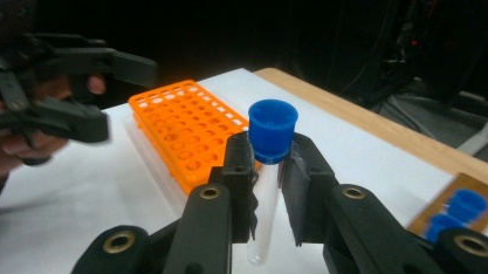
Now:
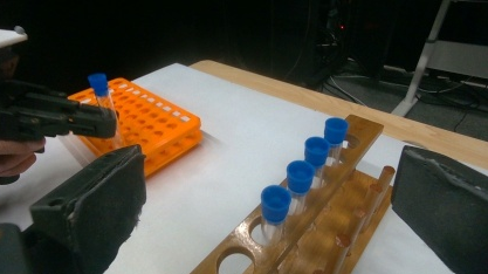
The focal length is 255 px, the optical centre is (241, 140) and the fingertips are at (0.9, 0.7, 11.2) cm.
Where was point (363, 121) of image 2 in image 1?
[479, 184]
